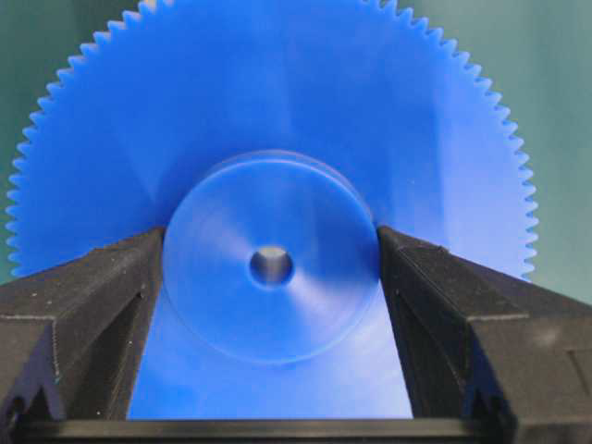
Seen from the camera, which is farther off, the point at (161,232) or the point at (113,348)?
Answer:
The point at (161,232).
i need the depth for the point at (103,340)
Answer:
13.3 centimeters.
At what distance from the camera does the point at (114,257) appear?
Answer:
13.0 centimeters.
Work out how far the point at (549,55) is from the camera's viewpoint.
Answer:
26.0 centimeters.
